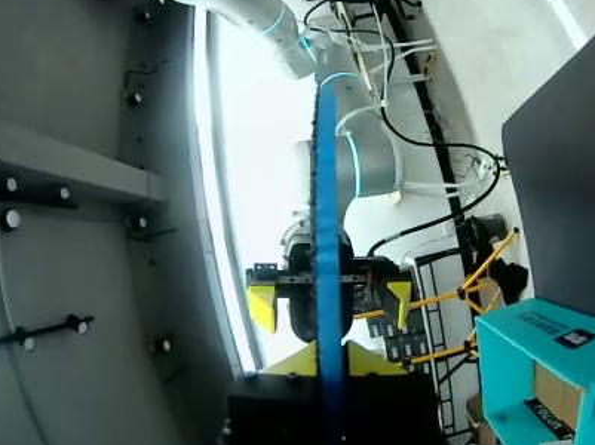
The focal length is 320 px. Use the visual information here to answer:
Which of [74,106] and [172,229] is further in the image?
[172,229]

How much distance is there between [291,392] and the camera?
0.235 feet

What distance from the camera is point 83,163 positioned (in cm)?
217.4

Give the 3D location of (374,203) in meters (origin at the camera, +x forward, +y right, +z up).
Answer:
(3.039, 0.764, 0.188)

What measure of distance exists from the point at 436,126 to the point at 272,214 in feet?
6.568

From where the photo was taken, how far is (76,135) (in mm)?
2384

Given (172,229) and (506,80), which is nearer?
(506,80)

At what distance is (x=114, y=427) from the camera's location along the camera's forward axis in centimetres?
204.1

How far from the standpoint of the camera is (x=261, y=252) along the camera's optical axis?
10.883 feet

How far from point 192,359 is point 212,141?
8.175 feet

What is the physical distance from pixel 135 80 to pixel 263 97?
1.727m

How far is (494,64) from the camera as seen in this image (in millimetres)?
1531

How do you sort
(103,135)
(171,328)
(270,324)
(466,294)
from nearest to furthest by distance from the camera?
1. (270,324)
2. (466,294)
3. (103,135)
4. (171,328)

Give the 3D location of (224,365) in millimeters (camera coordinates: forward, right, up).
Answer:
(3228, -857, -1610)

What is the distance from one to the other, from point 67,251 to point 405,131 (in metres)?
3.470

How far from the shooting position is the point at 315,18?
127.46 inches

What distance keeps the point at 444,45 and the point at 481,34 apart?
0.710 meters

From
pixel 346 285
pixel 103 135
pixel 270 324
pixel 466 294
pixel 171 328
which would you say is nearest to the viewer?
pixel 270 324

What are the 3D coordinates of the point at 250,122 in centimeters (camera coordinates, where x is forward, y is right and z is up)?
(340.5, -55.2, 113.4)

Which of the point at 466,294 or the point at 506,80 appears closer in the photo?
the point at 506,80

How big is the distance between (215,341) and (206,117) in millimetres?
2467

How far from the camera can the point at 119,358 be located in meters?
2.457

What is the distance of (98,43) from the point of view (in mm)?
2605
